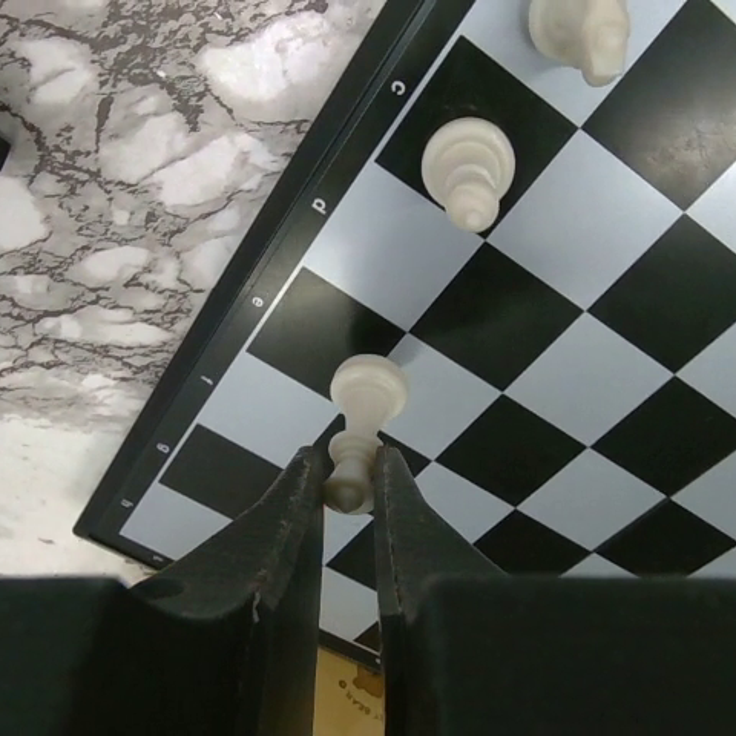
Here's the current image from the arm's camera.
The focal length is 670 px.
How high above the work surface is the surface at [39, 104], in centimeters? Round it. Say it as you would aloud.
zero centimetres

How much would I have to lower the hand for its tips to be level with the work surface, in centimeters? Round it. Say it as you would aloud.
five centimetres

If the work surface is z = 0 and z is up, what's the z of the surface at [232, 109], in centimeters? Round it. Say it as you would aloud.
zero centimetres

